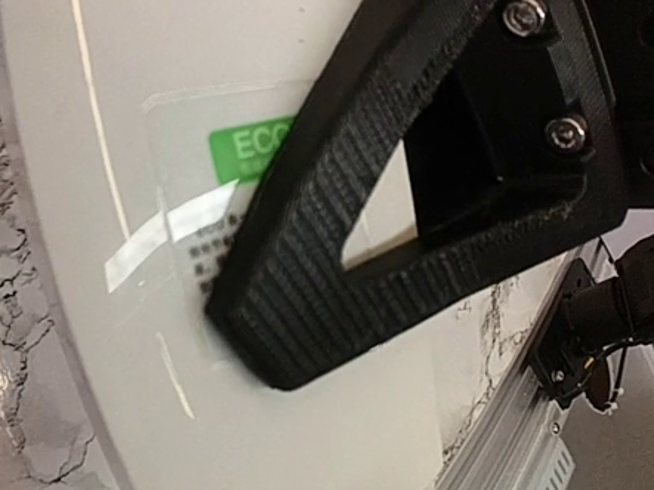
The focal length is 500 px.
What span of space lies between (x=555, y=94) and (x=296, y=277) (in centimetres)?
5.2

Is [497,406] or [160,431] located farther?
[497,406]

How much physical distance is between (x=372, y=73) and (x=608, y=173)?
0.052m

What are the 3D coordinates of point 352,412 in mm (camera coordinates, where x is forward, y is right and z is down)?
(70, 4, 24)

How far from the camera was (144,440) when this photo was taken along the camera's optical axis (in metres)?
0.051

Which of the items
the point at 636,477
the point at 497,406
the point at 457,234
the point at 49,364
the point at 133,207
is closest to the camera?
the point at 133,207

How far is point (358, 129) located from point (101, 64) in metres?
0.030

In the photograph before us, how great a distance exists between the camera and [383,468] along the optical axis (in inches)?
3.00

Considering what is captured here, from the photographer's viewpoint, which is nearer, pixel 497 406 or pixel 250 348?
pixel 250 348

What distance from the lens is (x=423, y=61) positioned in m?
0.060

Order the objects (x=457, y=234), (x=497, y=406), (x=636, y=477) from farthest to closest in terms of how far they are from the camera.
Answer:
(x=636, y=477), (x=497, y=406), (x=457, y=234)

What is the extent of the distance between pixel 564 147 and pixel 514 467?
0.342m

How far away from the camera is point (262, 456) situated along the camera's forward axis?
6.1 centimetres

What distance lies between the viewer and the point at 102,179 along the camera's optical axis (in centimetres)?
4.7

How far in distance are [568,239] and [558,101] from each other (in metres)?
0.023

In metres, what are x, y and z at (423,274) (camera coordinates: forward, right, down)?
(0.066, 0.013, 0.004)

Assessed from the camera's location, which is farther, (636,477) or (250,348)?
(636,477)

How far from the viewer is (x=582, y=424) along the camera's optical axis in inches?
16.47

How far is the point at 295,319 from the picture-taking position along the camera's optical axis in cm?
5.6

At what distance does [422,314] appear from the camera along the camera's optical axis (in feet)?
0.219

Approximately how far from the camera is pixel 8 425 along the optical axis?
17.4 cm

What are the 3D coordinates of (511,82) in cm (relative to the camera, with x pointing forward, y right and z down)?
(7.6, 3.0, -2.7)

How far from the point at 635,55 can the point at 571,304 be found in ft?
1.400
